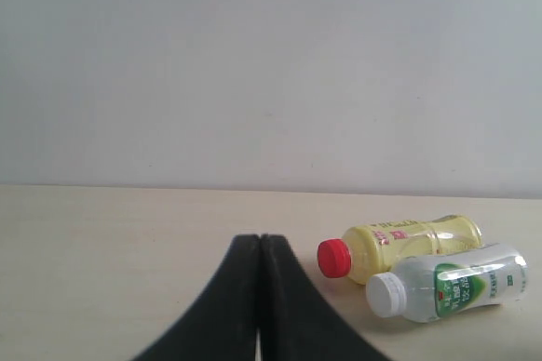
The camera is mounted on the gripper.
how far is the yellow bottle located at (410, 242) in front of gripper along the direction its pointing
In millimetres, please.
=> I'd say 338 mm.
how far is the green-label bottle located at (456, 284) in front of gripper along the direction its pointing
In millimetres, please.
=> I'd say 270 mm.
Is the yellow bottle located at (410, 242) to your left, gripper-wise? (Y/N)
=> N
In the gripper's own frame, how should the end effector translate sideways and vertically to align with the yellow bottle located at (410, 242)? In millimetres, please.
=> To center the yellow bottle located at (410, 242) on the tool axis, the gripper moves 165 mm to the right and 205 mm down.
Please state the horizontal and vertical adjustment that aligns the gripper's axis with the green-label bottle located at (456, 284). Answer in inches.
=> Move the gripper 7.4 in to the right and 8.2 in down.
